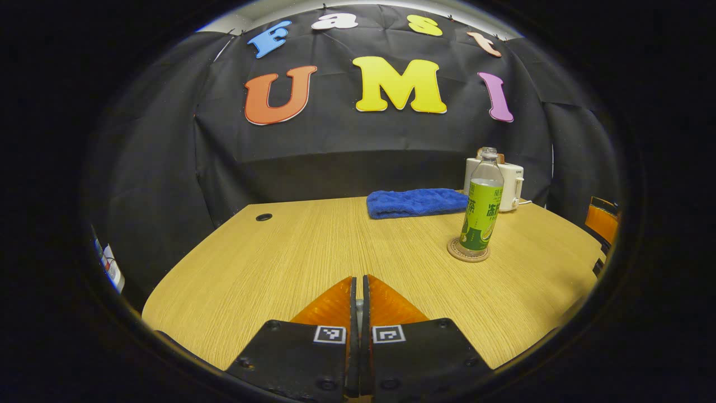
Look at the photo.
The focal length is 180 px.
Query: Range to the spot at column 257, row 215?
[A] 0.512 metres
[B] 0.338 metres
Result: [A] 0.512 metres
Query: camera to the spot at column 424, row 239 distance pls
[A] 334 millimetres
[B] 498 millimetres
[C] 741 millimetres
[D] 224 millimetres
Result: [A] 334 millimetres
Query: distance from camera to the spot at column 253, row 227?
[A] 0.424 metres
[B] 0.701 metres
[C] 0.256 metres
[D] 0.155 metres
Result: [A] 0.424 metres
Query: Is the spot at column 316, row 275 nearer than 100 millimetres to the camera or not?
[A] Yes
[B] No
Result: [B] No
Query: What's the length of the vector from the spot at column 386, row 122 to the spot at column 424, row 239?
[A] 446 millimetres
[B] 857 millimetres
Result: [A] 446 millimetres
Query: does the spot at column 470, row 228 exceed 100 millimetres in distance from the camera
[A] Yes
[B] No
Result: [A] Yes
